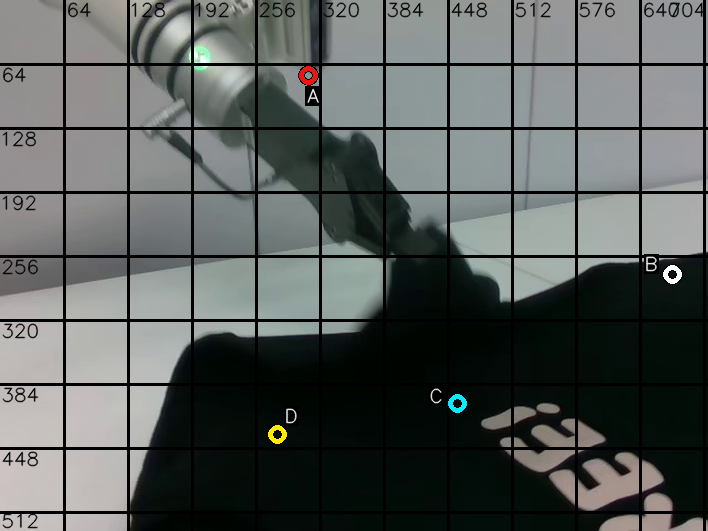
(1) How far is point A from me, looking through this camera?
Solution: 813mm
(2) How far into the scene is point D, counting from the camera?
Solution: 408mm
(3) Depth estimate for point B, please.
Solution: 657mm
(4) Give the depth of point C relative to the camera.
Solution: 438mm
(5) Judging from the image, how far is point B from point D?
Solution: 443mm
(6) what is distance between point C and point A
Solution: 510mm
